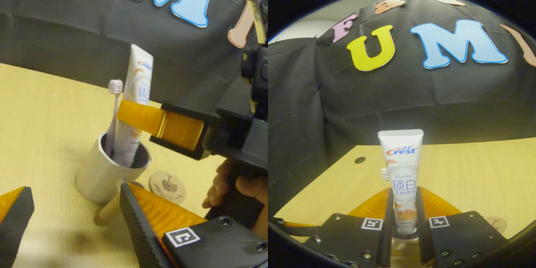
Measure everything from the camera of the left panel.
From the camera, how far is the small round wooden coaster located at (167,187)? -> 0.389 metres
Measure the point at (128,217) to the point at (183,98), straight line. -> 0.787 metres
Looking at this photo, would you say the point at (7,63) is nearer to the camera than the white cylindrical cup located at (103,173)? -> No
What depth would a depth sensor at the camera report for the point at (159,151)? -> 0.487 metres
